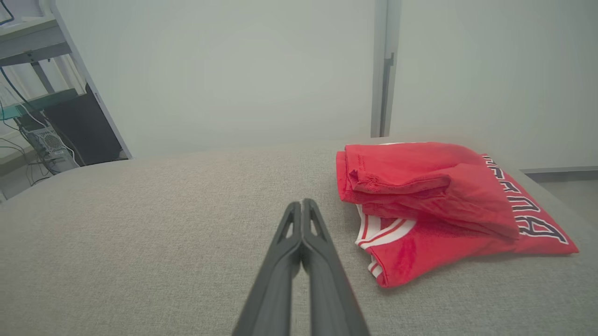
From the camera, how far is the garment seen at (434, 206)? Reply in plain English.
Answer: 21.3 cm.
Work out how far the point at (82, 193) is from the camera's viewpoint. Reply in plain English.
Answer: 44.2 cm, roughly.
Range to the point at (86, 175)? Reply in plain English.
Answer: The depth is 52.0 cm.
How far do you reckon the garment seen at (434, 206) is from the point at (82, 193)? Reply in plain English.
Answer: ~59.8 cm
